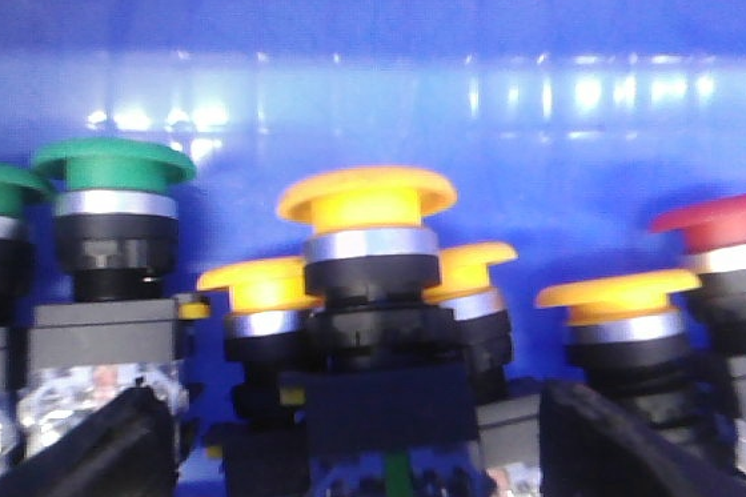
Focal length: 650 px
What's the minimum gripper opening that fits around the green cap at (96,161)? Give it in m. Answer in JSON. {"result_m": 0.012}
